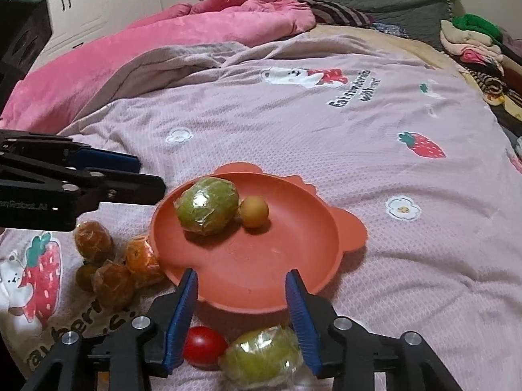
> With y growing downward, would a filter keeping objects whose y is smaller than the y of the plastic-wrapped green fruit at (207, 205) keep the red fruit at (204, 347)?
no
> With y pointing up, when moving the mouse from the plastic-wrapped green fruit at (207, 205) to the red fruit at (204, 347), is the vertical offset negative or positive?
negative
